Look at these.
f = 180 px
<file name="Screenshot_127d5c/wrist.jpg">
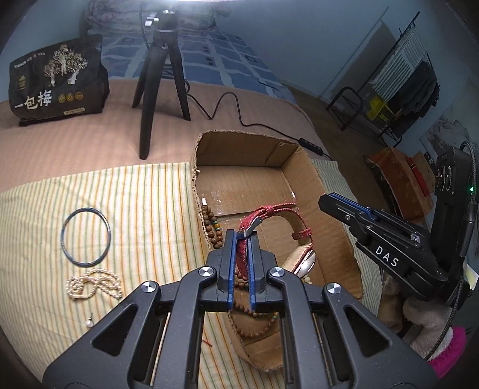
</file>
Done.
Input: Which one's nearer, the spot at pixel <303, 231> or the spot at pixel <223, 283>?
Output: spot at pixel <223, 283>
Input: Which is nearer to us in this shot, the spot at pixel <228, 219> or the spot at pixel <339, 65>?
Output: spot at pixel <228, 219>
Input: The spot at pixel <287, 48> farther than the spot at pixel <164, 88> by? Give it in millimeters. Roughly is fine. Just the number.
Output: 891
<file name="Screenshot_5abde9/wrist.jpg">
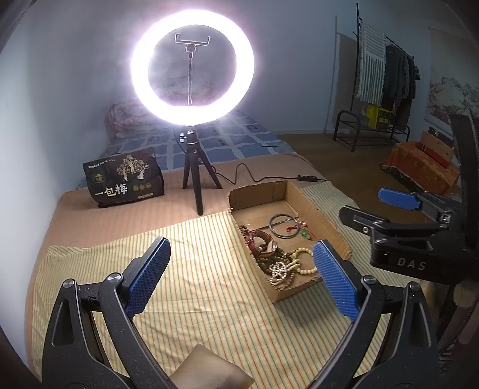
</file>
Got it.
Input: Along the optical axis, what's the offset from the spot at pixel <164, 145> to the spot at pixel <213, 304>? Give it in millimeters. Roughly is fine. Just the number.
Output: -578
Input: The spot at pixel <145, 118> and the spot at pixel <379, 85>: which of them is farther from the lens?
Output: spot at pixel <379, 85>
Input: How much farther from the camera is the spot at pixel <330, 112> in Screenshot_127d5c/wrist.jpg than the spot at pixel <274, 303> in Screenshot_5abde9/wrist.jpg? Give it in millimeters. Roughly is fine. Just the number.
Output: 1389
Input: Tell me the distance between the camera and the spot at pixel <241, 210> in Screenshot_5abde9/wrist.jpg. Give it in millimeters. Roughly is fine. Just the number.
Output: 453
